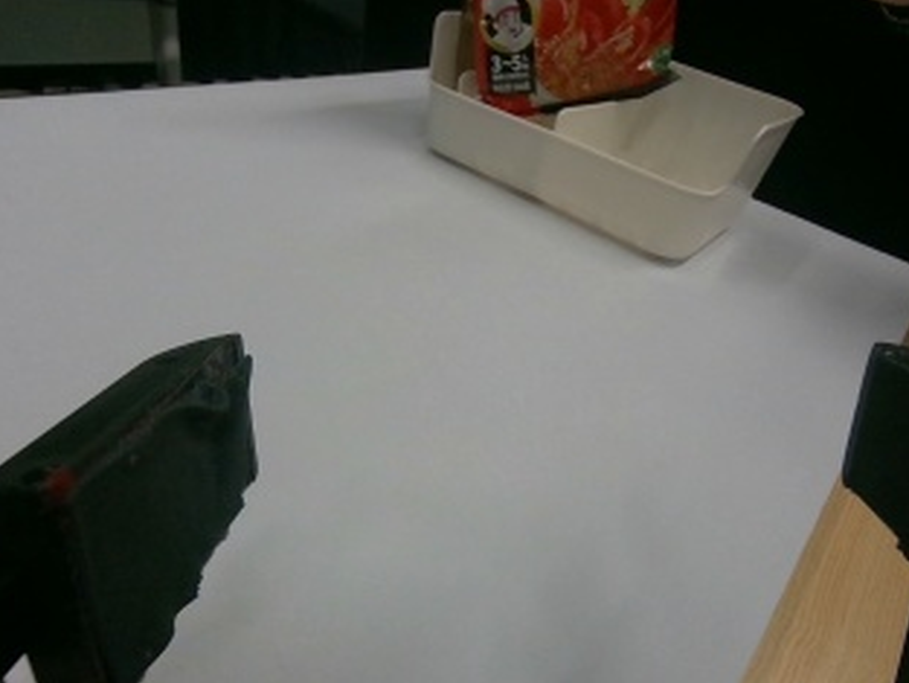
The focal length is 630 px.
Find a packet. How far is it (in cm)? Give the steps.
Pixel: (570, 47)
Edge pixels: (474, 55), (669, 55)
Span in the image = 669 - 474 = 195 px
Actual span: about 12.9 cm
Distance = focal length * actual span / span in the image = 630 * 12.9 / 195 = 41.7 cm
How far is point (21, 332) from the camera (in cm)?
23.3
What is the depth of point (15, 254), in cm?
26.9
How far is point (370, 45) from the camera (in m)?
1.481
